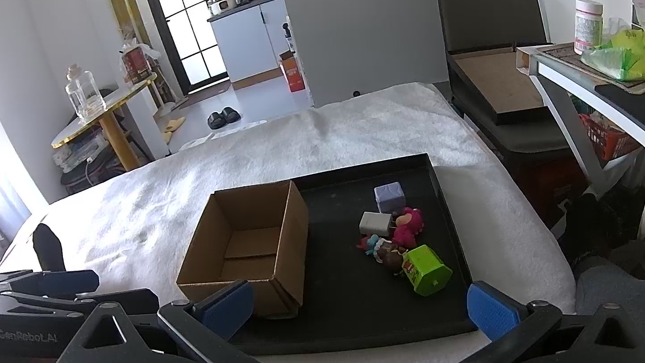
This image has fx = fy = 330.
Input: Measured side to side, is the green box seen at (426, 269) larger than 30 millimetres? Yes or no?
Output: Yes.
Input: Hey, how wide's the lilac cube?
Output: Approximately 42 millimetres.
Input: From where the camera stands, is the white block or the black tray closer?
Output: The black tray is the nearer one.
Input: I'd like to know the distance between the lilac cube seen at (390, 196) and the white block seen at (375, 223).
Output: roughly 47 millimetres
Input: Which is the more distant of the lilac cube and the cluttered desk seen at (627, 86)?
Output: The lilac cube sits farther back.
